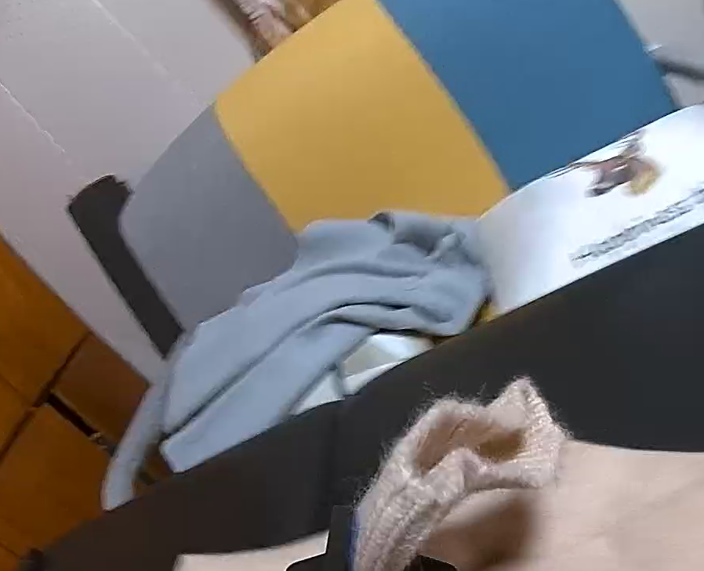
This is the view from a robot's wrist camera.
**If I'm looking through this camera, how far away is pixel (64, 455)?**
44.5 inches

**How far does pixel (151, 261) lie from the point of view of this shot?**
43.3 inches

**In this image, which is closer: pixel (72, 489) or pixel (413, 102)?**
Pixel (413, 102)

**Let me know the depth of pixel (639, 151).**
22.0 inches

